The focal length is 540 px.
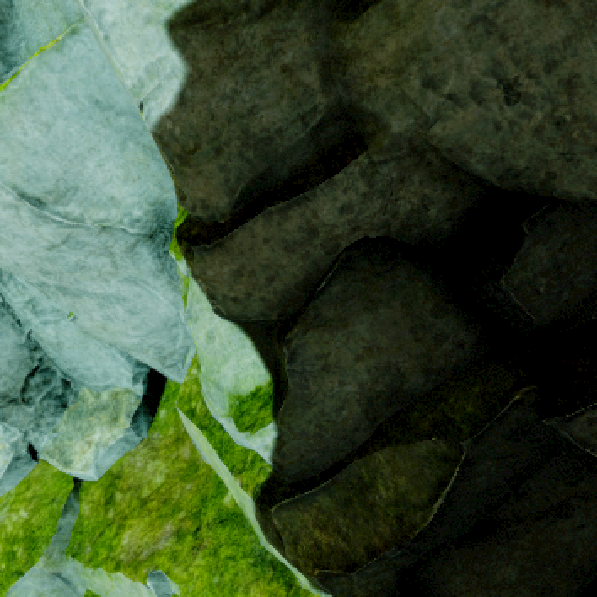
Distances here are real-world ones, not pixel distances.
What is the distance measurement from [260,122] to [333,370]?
159cm

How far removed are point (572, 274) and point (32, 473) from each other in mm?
5900

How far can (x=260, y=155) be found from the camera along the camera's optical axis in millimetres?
2956

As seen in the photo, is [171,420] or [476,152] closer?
[476,152]

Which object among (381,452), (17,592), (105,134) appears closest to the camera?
(381,452)

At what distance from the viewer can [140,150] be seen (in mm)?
4012

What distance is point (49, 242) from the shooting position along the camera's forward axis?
4.14 m

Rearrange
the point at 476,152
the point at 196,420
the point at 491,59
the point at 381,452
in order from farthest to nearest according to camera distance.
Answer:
the point at 196,420 → the point at 381,452 → the point at 476,152 → the point at 491,59

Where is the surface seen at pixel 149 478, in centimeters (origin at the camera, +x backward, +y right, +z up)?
(-556, -160, -190)

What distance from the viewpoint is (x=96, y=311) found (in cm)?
515

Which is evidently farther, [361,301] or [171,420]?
[171,420]

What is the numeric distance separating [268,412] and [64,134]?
8.21 feet

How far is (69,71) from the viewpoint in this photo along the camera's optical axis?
12.1 feet

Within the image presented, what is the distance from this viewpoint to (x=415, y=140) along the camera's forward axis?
2873 millimetres

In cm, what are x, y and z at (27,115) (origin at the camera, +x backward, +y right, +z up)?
(-361, -195, 132)

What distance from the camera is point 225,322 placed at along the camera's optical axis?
3.91 metres

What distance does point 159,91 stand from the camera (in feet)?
9.17

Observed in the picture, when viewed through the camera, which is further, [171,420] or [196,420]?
[171,420]

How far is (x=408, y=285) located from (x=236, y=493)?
2.43m

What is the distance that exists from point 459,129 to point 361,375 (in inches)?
61.1

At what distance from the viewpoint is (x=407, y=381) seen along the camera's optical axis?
3.52 meters

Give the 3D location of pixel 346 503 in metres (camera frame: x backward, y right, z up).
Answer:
(-3.76, 0.30, -1.39)

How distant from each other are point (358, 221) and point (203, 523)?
10.6 ft
